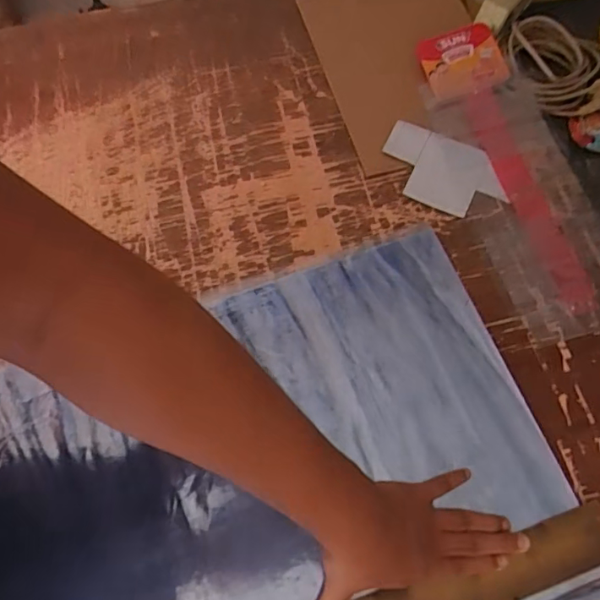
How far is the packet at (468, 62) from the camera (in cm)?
67.8
